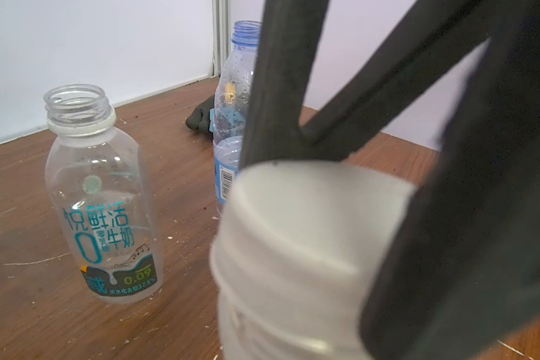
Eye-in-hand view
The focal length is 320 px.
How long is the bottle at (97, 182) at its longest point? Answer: Approximately 16.4 cm.
